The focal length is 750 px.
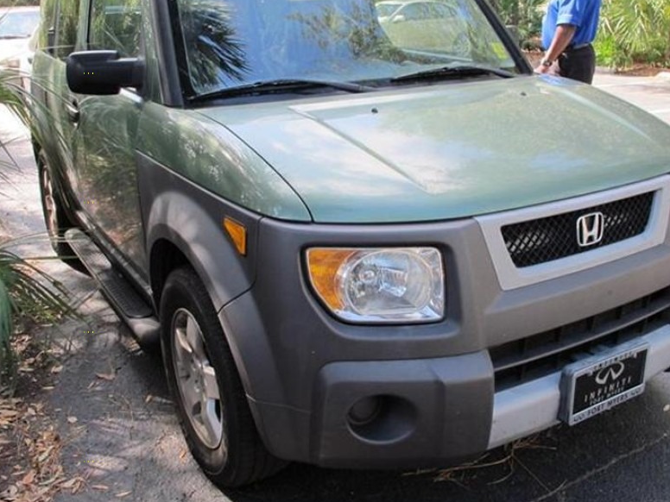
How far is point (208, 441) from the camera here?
285 centimetres

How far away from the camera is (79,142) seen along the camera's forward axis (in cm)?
411

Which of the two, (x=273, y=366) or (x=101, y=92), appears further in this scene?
(x=101, y=92)

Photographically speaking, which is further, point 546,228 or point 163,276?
point 163,276

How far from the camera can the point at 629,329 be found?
8.70ft

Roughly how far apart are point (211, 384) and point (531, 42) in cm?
1870

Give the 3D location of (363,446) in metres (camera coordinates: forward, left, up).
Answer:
(2.24, -0.08, -0.58)

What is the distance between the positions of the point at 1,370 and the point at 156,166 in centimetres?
139

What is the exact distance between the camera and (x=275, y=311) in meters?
2.19

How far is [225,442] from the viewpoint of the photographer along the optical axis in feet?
8.69

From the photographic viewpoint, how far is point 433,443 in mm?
2211

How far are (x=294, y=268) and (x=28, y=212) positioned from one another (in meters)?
5.43

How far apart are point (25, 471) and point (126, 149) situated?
4.56 ft

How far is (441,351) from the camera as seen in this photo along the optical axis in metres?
2.15

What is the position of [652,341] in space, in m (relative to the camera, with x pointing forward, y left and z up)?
(2.61, -1.11, -0.32)

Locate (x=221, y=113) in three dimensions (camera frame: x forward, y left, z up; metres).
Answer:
(2.79, 0.42, 0.51)

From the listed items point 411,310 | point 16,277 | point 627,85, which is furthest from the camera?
point 627,85

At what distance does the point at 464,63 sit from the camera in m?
3.51

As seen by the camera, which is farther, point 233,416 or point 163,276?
point 163,276

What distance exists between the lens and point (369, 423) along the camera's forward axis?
7.46ft

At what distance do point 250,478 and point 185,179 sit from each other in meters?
1.09

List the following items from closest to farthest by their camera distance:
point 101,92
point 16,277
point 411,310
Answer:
point 411,310 → point 101,92 → point 16,277

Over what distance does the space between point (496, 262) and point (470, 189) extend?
231 millimetres
